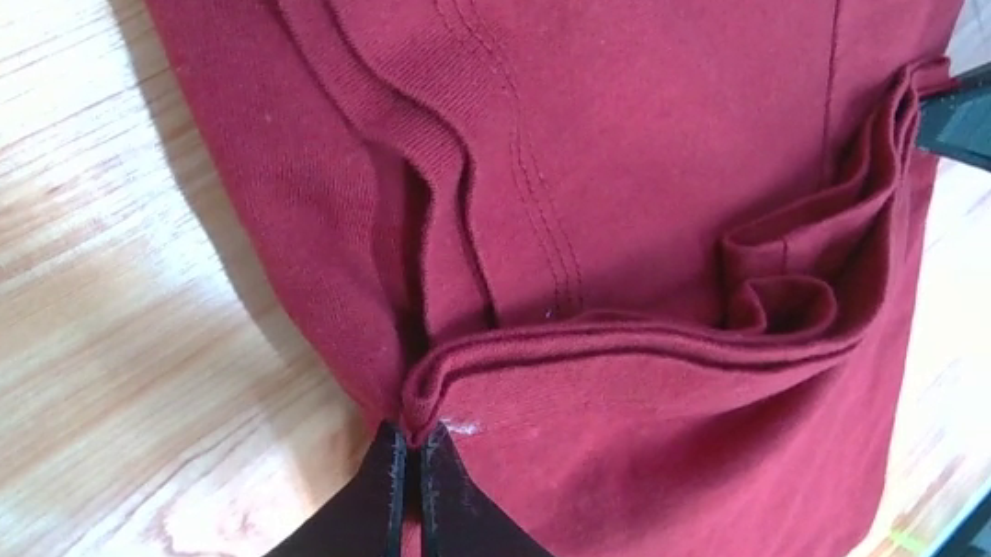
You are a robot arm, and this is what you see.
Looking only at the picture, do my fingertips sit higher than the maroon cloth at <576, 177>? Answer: No.
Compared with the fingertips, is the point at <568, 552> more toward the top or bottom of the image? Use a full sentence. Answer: The point at <568, 552> is closer to the bottom edge than the fingertips.
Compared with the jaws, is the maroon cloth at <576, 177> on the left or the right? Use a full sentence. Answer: The lateral correction needed for the maroon cloth at <576, 177> is to the right.
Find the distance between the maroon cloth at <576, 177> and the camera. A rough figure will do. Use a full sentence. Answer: The maroon cloth at <576, 177> has a depth from the camera of 158 millimetres.
